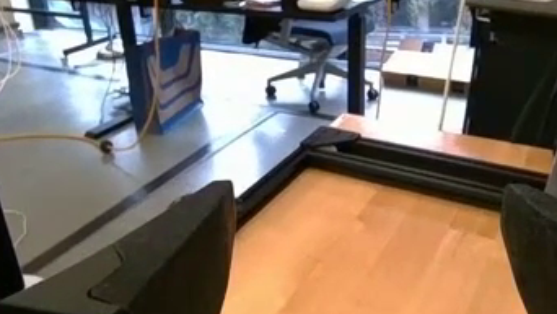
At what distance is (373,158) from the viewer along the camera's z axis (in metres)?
0.676

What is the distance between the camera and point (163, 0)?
7.336 feet

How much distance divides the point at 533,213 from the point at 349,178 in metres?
0.559

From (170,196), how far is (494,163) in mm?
1876

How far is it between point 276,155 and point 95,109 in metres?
1.307

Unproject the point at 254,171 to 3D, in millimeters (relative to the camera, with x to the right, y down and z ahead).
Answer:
(-106, 65, 2495)

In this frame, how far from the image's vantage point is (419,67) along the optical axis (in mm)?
3190

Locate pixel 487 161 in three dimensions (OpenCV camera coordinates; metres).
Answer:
(0.254, 0.006, 0.626)

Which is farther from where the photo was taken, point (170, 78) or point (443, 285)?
point (170, 78)

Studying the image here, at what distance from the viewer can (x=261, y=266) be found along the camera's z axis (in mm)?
513

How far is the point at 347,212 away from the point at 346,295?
13.1 centimetres

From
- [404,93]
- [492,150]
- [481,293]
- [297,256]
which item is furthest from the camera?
[404,93]

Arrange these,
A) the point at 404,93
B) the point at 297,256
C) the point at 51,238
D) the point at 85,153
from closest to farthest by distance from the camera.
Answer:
the point at 297,256, the point at 51,238, the point at 85,153, the point at 404,93

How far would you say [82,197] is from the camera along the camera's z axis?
2374 mm

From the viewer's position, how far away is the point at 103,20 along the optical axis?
421.7 centimetres

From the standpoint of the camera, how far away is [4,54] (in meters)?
4.385

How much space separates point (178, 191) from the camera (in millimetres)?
2383

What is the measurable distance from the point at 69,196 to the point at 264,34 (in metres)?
1.456

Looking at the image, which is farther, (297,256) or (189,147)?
(189,147)

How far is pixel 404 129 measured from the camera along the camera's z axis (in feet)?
2.386

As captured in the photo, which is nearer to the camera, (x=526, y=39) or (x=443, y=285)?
(x=443, y=285)

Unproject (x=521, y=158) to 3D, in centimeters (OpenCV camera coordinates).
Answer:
(30.5, 0.2, 64.4)
